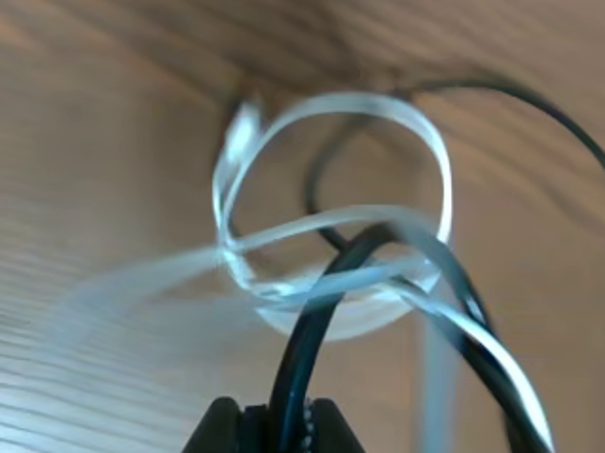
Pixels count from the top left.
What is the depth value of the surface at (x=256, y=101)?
10.6 inches
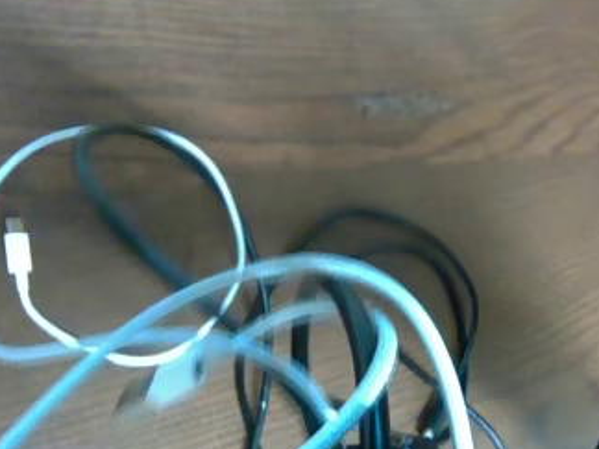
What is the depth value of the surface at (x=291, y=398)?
12.5 inches
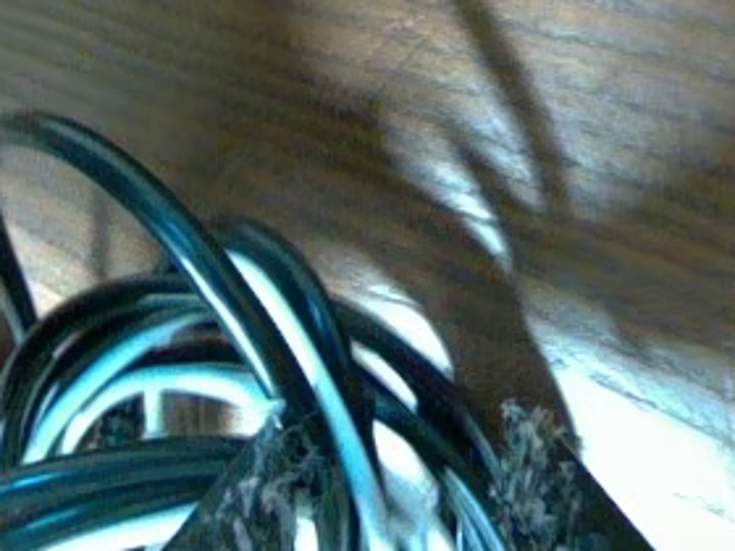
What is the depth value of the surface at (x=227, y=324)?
3.7 inches
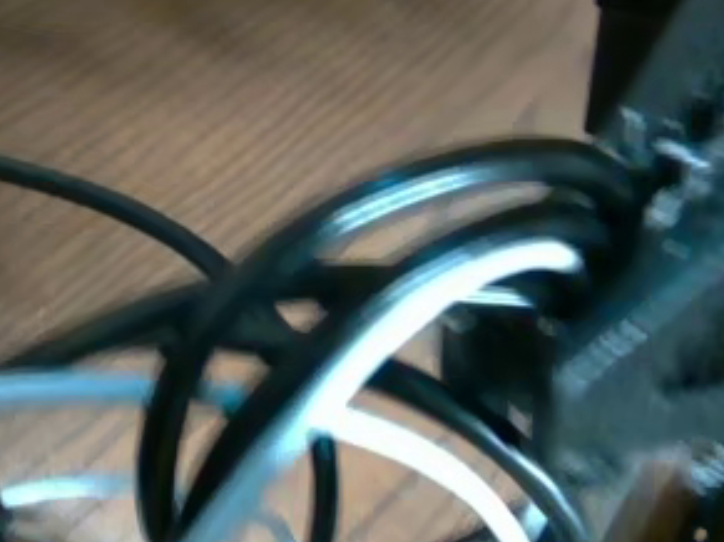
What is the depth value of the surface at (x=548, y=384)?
3.5 inches
